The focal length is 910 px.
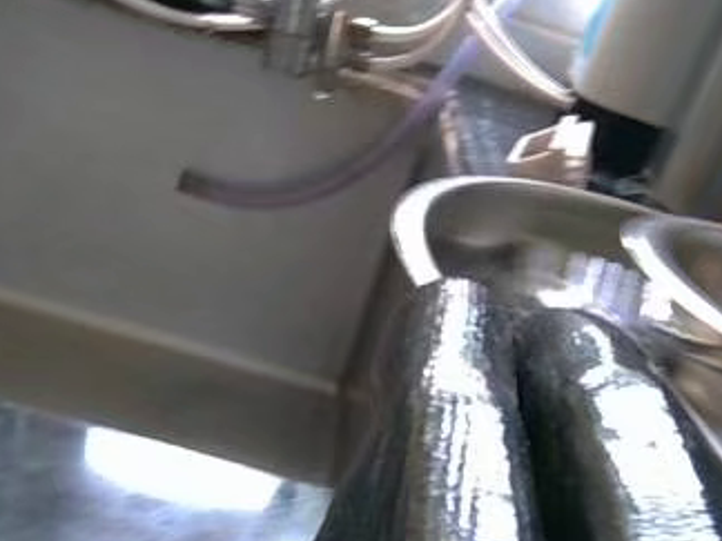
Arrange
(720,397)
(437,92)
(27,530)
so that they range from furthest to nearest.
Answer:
(437,92) → (720,397) → (27,530)

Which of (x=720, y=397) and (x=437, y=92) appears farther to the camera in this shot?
(x=437, y=92)

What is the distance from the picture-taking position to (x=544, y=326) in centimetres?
8.5

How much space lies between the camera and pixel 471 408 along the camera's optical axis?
68 mm

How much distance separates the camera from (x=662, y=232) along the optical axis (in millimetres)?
239

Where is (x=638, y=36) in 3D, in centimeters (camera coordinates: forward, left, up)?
(46.5, -14.4, 12.1)

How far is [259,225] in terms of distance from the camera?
58.3cm

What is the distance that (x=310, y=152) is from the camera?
22.04 inches

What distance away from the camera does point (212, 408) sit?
0.577 metres

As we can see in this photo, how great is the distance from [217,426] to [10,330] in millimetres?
155

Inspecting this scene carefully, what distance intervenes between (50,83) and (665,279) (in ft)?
1.485

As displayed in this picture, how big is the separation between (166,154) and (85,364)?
0.479ft

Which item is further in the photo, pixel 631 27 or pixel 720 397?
pixel 631 27

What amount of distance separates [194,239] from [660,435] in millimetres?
541

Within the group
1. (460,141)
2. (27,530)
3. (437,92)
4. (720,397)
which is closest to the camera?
(27,530)

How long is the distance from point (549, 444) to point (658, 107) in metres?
0.438

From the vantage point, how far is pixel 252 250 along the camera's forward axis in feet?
1.938

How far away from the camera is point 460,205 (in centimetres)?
24.2

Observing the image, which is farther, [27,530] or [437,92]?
[437,92]

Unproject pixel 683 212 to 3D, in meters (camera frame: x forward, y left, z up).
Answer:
(0.402, -0.145, 0.026)

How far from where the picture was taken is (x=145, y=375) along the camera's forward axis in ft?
1.928

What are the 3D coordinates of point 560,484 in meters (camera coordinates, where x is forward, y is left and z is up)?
(0.066, -0.015, -0.016)

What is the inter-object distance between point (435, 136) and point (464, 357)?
425mm
